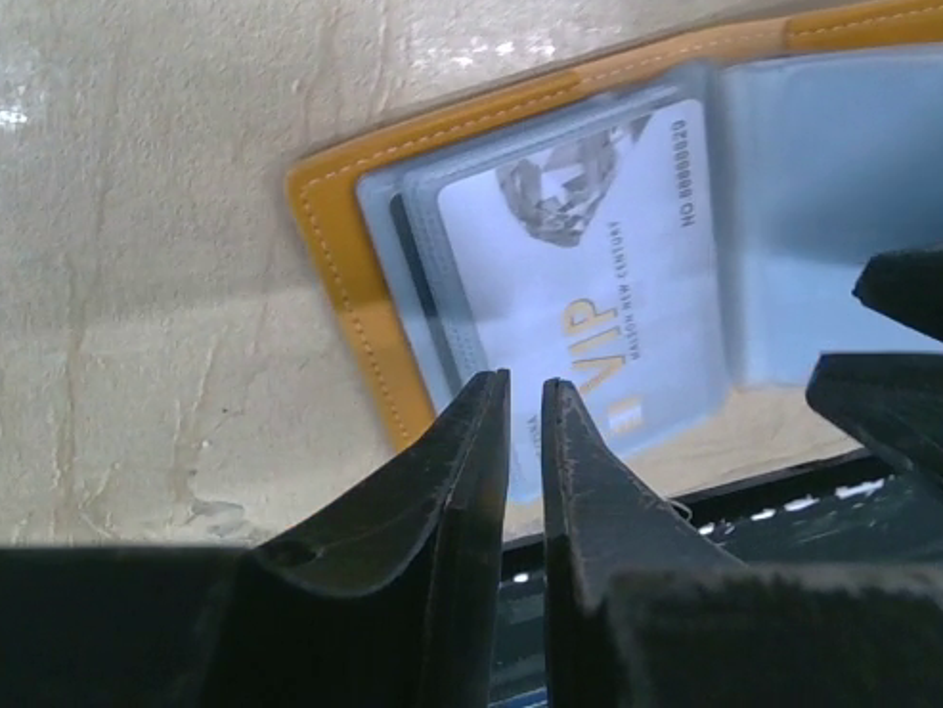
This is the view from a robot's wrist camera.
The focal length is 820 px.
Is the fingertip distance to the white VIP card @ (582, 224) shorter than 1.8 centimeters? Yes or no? no
